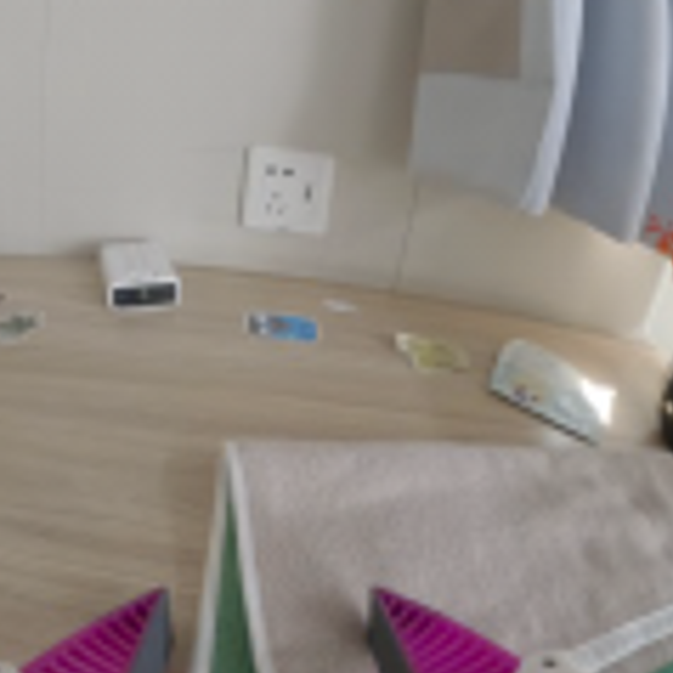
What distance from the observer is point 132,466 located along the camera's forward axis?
0.251m

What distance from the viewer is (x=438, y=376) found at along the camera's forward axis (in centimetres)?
41.3

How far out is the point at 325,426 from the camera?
320mm

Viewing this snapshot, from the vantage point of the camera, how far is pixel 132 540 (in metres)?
0.208

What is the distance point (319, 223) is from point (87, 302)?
0.820 feet

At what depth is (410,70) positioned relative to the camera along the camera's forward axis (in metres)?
0.451

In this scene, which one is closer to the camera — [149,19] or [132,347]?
[132,347]

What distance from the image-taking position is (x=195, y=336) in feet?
1.280

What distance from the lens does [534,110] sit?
0.311 m

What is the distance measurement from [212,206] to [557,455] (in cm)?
40.4

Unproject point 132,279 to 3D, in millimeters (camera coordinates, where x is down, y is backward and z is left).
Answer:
(-55, -413, 178)

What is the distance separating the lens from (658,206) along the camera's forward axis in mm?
431

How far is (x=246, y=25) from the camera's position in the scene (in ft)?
1.356

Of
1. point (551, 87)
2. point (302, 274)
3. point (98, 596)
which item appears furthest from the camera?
point (302, 274)

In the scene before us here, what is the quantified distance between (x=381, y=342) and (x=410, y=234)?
0.157m

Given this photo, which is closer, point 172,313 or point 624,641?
point 624,641

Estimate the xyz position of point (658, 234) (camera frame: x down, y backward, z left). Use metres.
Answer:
(-0.099, -0.353, -0.281)

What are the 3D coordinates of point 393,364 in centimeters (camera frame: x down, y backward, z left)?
(2.3, -41.3, -4.8)

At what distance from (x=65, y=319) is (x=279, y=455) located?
0.812ft

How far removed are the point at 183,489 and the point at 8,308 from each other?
279mm

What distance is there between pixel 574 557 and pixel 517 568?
4.2 centimetres

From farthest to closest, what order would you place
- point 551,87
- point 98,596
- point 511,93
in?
point 511,93 → point 551,87 → point 98,596

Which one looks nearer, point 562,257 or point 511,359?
point 511,359
